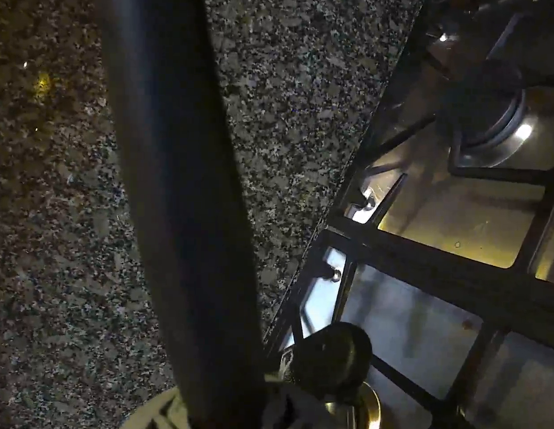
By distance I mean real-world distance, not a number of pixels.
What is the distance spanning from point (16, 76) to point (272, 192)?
29.8 cm

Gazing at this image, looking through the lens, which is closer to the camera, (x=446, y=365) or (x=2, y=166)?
(x=446, y=365)

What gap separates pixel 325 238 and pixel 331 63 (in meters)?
0.21

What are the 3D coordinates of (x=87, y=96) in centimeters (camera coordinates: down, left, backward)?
(-12.4, 19.0, -42.7)

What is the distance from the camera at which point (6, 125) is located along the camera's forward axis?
0.40 m

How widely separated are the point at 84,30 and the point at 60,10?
30mm

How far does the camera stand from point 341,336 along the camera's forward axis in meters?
0.20

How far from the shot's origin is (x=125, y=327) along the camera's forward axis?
0.47 metres

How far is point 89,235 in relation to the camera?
442mm

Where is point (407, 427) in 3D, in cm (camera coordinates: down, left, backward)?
(14.5, -9.3, -28.5)

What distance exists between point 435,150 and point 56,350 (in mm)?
437

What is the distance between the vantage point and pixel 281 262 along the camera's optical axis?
532mm

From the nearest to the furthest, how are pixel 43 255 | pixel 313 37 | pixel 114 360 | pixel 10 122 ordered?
pixel 10 122 → pixel 43 255 → pixel 114 360 → pixel 313 37

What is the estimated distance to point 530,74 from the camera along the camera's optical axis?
1.064 feet

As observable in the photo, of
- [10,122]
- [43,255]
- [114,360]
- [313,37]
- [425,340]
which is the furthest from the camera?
[313,37]

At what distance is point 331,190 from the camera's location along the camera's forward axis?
21.48 inches

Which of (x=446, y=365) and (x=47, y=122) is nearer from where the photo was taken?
(x=446, y=365)

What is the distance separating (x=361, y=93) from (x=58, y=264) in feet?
1.33

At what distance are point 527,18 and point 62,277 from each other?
1.622 feet

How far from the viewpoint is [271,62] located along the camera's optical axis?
497mm

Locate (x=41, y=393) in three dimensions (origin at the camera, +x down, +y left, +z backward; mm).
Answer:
(200, 265, -437)

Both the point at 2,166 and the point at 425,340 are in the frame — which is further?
the point at 2,166

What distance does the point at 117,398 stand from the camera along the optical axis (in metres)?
0.47
